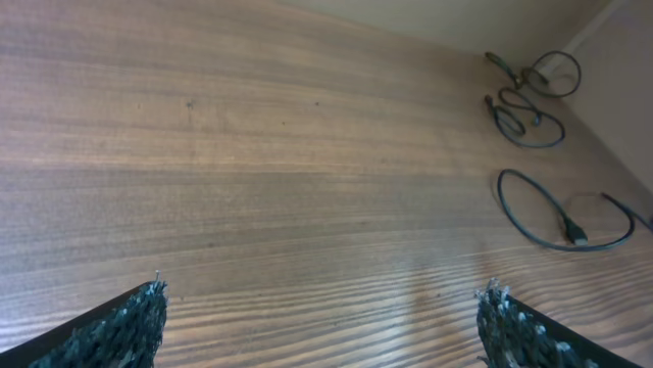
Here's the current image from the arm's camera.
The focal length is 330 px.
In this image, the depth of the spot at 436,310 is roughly 327 millimeters.
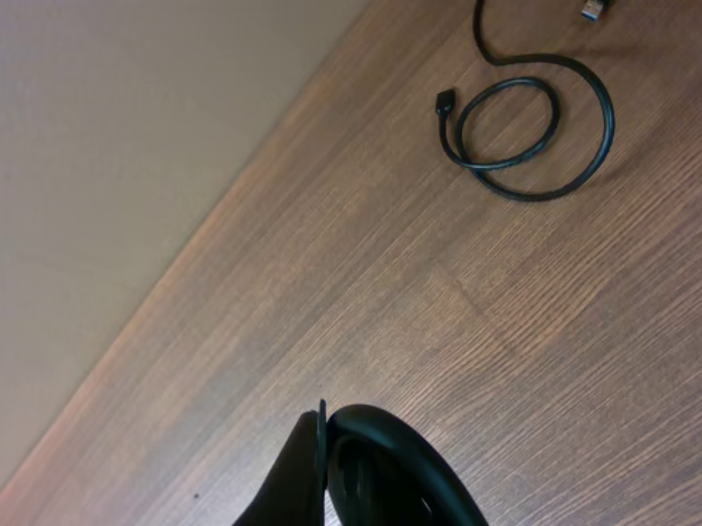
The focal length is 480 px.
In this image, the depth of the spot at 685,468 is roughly 251 millimeters.
